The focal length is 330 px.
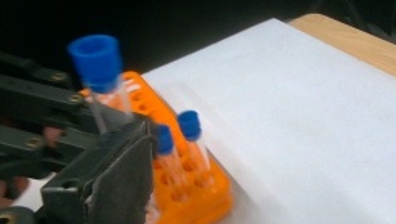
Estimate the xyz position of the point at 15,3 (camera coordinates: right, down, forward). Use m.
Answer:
(-0.430, -0.259, 0.875)

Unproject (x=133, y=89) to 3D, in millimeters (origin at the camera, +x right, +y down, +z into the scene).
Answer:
(-77, -27, 422)

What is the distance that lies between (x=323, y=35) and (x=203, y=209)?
0.415 m

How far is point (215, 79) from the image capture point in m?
0.489

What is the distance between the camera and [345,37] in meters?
0.541

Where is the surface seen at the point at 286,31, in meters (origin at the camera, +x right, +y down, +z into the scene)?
(0.151, -0.137, 0.557)

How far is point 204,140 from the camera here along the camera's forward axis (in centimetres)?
39.5

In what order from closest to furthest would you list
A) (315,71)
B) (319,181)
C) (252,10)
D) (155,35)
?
(319,181) → (315,71) → (155,35) → (252,10)

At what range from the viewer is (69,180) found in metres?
0.067

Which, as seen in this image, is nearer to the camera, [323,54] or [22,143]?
[22,143]

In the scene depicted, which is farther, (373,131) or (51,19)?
(51,19)

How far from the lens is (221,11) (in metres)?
1.254

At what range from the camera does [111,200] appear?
0.073 m

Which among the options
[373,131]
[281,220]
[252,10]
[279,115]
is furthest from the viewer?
[252,10]

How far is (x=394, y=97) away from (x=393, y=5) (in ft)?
4.096

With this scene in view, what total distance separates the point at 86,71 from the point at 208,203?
172 millimetres

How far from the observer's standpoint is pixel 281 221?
0.289 metres

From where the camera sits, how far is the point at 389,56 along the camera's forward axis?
1.559 feet

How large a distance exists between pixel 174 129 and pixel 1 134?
19.9cm

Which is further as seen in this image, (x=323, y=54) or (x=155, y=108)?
(x=323, y=54)

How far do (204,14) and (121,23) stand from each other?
1.027ft

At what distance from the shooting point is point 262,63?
49.4cm

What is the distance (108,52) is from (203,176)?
16.9 cm
